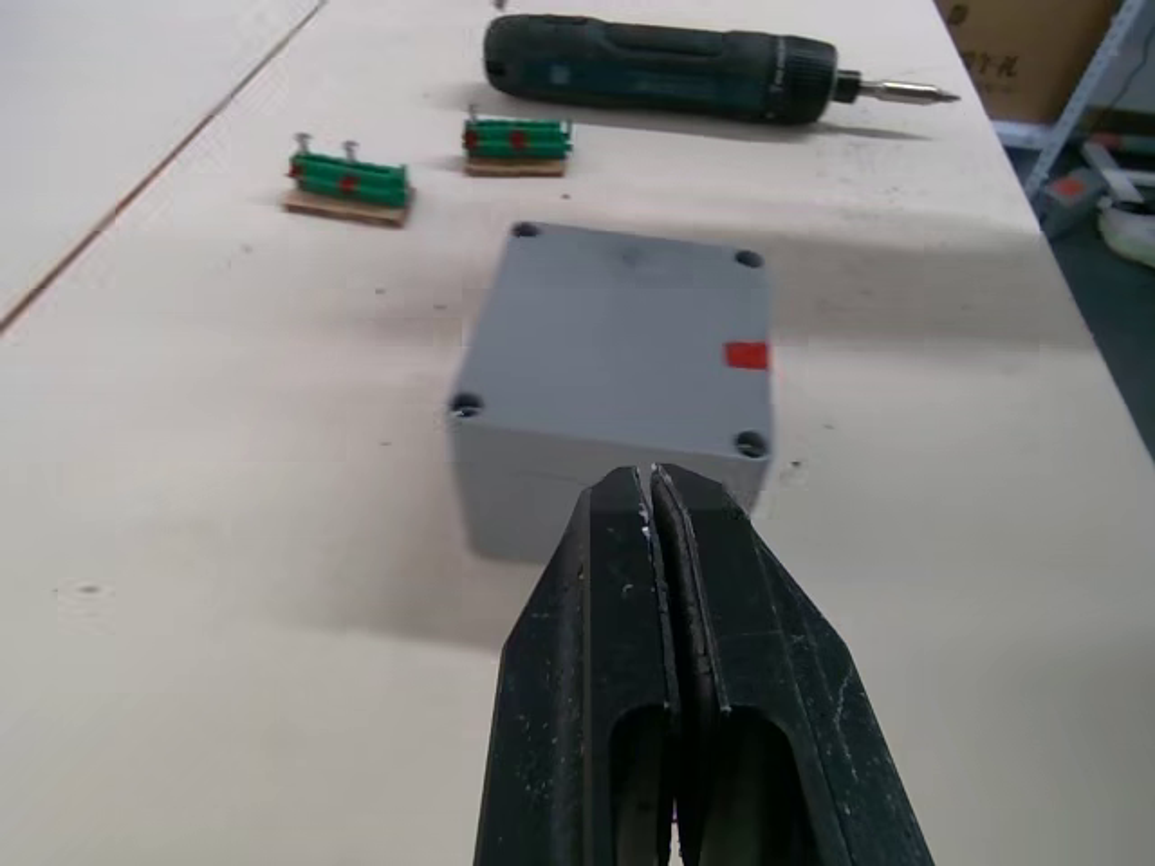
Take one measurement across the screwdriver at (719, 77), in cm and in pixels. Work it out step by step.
Physical span ≈ 3.5 cm
Edges: (716, 114), (724, 34)
Apparent span = √((724 − 716)² + (114 − 34)²) = 80 px
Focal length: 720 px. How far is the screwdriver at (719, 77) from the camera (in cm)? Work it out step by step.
Depth = focal length × physical span / apparent span = 720 × 3.5 / 80 = 31.5 cm
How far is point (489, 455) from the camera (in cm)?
15.4
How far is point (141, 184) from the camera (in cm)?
29.1
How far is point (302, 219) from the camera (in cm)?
28.1
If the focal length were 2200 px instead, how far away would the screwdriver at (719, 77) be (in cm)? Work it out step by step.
Depth = focal length × physical span / apparent span = 2200 × 3.5 / 80 = 96.2 cm
